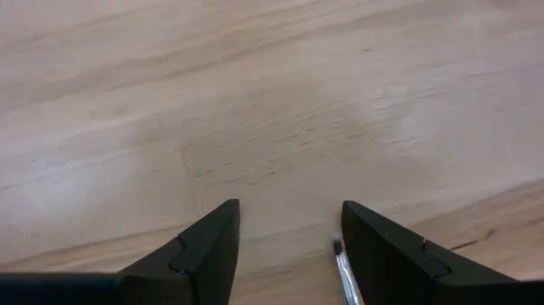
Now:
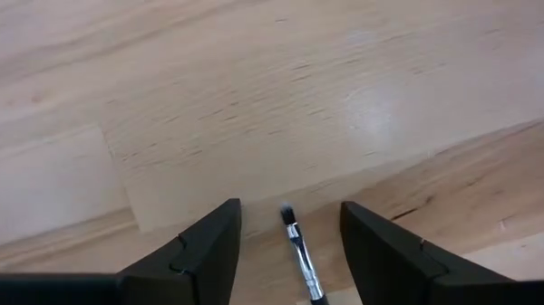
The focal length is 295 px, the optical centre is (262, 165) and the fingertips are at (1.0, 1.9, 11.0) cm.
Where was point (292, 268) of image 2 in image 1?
[340, 296]
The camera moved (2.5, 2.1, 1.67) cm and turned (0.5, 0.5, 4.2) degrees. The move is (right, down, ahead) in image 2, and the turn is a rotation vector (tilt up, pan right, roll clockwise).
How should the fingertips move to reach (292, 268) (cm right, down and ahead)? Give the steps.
Same point in image 1: (340, 296)
Lens distortion: small
With the camera's turn undone = (340, 296) rotated by (-0.5, -0.5, -4.2) degrees = (347, 293)
Parallax in x = 347 - 292 = 55 px
Pixels from centre = 347 - 262 = 85 px
Depth = (focal length * move right - pixels from centre * move ahead) / parallax = (295 * 2.5 - 85 * 1.67) / 55 = (737.5 - 141.95) / 55 = 595.55 / 55 = 10.8 cm
Right of the camera = (x - centre x) * depth / focal length = (292 - 262) * 10.8 / 295 = 1.1 cm
Down from the camera = (y - centre y) * depth / focal length = (268 - 165) * 10.8 / 295 = 3.8 cm
Offset = (right, down, depth) - fingertips = (1.1, 3.8, 10.8) - (1.0, 1.9, 11.0) = (0.1, 1.9, -0.2) cm
Between the fingers? maybe
